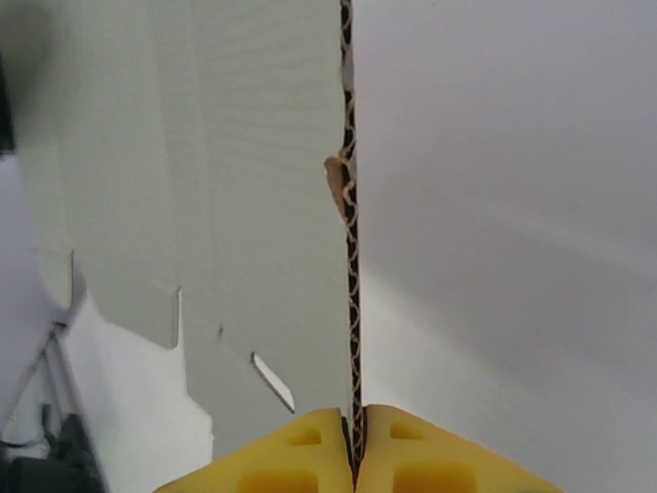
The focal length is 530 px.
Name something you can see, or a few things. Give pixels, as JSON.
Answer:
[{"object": "paper box", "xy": [226, 117]}]

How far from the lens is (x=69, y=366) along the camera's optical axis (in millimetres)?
701

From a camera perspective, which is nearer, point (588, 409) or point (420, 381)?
point (588, 409)

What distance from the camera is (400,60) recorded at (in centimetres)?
41.3

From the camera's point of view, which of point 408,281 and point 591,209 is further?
point 408,281

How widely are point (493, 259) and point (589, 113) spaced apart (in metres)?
0.093

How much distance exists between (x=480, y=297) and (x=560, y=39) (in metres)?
0.162

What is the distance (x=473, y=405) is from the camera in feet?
0.873

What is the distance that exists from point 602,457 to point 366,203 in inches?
8.77

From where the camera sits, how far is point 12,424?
30.51 inches

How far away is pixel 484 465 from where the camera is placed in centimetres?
7.1

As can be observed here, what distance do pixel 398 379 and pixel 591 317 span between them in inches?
4.46

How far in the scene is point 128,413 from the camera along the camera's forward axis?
53.5 centimetres

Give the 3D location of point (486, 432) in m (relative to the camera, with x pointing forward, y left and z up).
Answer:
(0.256, -0.077, -0.091)

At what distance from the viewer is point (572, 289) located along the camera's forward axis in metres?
0.250

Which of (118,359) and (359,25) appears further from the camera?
(118,359)

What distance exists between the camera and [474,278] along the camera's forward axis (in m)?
0.292

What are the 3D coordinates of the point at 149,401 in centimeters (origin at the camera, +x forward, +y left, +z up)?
(51.2, 17.0, -14.8)
